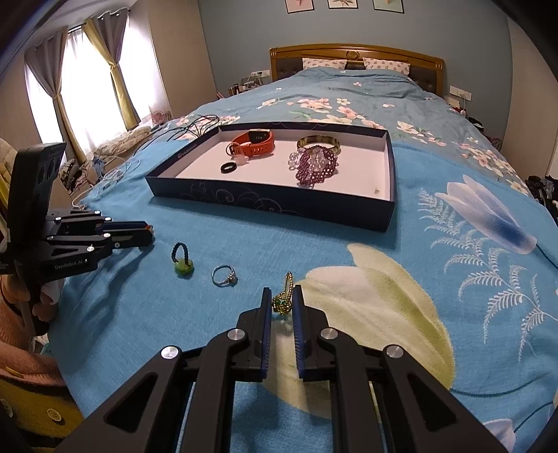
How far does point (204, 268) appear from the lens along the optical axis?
0.539ft

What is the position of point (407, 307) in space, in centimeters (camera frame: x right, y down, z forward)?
(8.3, 4.3, 11.8)

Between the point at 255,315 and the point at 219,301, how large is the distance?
0.187 ft

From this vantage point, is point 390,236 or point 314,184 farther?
point 314,184

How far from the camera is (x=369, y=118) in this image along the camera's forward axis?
65.1 cm

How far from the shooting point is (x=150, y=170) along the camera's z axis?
323 millimetres

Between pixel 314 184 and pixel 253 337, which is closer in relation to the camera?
pixel 253 337

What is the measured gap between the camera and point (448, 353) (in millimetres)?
88

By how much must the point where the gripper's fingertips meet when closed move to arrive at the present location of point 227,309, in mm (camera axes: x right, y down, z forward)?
(-37, 10, 8)

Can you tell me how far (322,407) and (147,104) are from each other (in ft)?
10.042

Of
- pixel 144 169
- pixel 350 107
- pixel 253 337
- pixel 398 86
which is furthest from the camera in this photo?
pixel 398 86

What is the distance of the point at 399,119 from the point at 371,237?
32.59 inches

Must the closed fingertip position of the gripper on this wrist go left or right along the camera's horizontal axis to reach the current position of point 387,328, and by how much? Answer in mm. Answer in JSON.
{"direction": "right", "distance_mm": 64}

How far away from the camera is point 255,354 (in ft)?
0.240

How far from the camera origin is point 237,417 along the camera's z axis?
87 millimetres

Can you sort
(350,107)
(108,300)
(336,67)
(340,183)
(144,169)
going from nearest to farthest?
1. (108,300)
2. (340,183)
3. (144,169)
4. (350,107)
5. (336,67)

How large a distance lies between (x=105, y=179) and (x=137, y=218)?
295 millimetres

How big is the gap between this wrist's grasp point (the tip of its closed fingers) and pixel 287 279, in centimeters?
1.9

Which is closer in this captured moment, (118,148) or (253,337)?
(253,337)

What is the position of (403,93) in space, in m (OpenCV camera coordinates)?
(0.903, -1.088, 1.094)

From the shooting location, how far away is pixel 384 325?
114 millimetres

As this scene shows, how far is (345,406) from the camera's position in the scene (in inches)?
1.76

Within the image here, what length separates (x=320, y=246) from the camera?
16.5cm

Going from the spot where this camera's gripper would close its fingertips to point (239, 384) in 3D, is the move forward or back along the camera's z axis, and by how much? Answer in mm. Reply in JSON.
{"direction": "back", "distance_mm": 27}

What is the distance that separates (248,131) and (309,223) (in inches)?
9.77

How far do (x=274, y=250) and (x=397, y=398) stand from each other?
0.448 feet

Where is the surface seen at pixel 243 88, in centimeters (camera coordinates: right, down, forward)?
(-42.8, -179.0, 202.0)
